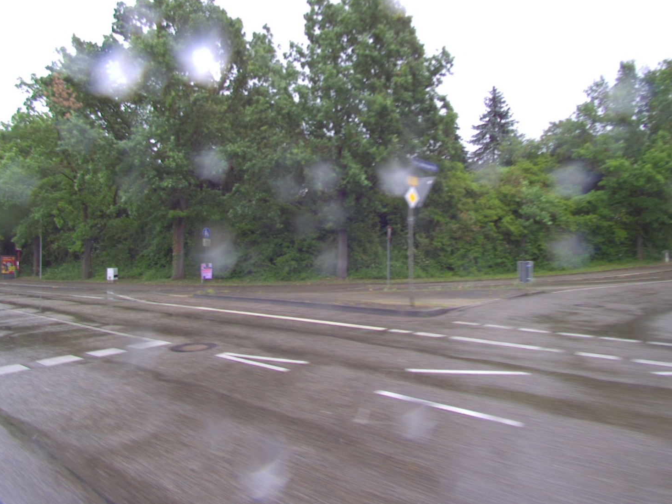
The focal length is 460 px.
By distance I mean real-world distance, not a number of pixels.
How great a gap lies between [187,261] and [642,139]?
3253 centimetres

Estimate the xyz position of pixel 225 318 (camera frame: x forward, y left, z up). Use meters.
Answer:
(11.87, 2.89, -1.67)

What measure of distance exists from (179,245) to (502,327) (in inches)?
935

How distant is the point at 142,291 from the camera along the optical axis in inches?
1055

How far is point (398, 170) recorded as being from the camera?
20976 millimetres

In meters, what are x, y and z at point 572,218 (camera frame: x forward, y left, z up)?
(28.81, -14.74, 2.02)

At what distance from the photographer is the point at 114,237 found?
40179 mm

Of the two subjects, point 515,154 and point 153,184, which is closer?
point 153,184

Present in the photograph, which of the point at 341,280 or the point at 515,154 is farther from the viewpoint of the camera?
the point at 515,154

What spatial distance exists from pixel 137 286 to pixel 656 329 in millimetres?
28024

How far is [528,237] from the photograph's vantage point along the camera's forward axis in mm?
27371

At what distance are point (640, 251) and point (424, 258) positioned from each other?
1670cm

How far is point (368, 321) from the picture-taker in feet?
34.6

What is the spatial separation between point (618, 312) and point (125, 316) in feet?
43.0

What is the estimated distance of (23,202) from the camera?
111ft

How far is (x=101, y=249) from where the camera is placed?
41.5 metres

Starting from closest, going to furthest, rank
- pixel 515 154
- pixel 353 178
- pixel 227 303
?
pixel 227 303 < pixel 353 178 < pixel 515 154

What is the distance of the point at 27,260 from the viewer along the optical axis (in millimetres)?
48943

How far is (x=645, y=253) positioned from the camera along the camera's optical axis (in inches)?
1289

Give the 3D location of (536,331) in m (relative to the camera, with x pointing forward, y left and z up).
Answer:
(8.98, -3.90, -1.51)

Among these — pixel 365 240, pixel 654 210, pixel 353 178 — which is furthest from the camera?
pixel 654 210

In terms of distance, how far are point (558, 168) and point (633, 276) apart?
10.6 meters

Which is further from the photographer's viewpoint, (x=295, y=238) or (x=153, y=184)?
(x=295, y=238)
